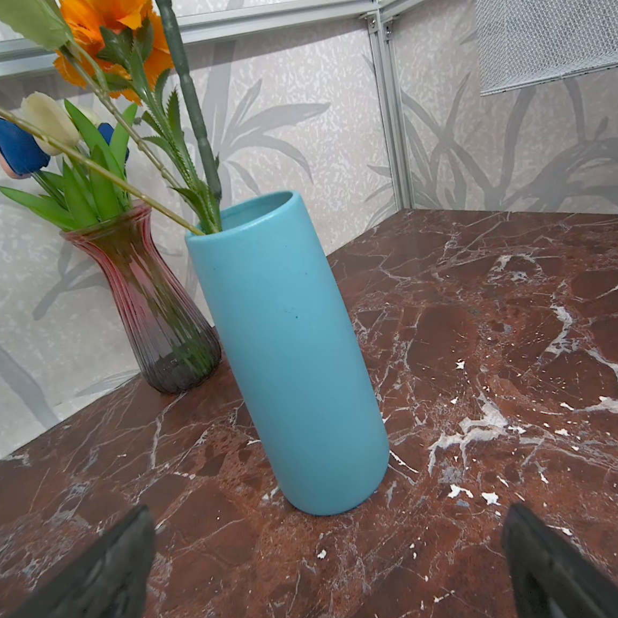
1. Quick one: left or right to back the gripper off from the white tulip at (42, 110)?
Right
2. Which horizontal direction does the white tulip at (42, 110) take toward the blue vase at (271, 291) in this image, right or left?
Right
3. Which way does the blue vase at (271, 291) need to move relative to the camera to reach the white tulip at (42, 110), farther or closer?
Farther
4. Looking at the picture, is the blue vase at (271, 291) down or up from the white tulip at (42, 110)? Just say which.
Down
